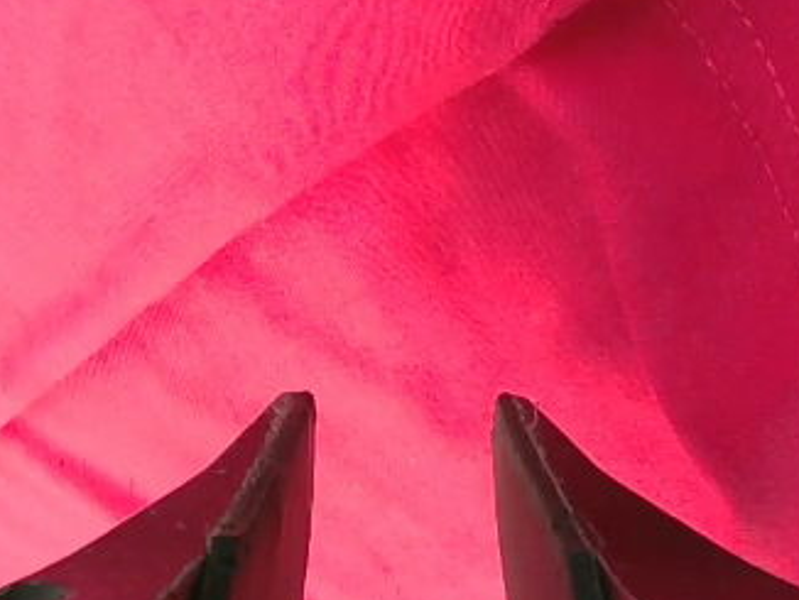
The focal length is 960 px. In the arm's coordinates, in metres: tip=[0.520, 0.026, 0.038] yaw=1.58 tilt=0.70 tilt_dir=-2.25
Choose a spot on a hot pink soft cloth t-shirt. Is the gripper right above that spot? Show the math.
Hot pink soft cloth t-shirt: at (398, 55)
Spot straight below the gripper: (478, 352)
Offset right in the image ≈ -0.008 m
Offset up in the image ≈ 0.053 m
Image right, in the arm's axes = (cos(yaw), sin(yaw)) = (cos(1.58), sin(1.58)) = (-0.009, 1.000)
Image up, in the arm's axes = (-sin(yaw), cos(yaw)) = (-1.000, -0.009)
Move = offset right × image right + offset up × image up = -0.008 × (-0.009, 1.000) + 0.053 × (-1.000, -0.009) = (-0.053, -0.008) m
Target = tip + move = (0.520, 0.026) + (-0.053, -0.008) = (0.467, 0.018) m
Distance to move = √((-0.053)² + (-0.008)²) = 0.054 m
Lined up (within 0.02 m)? 0.054 ≥ 0.02, so no
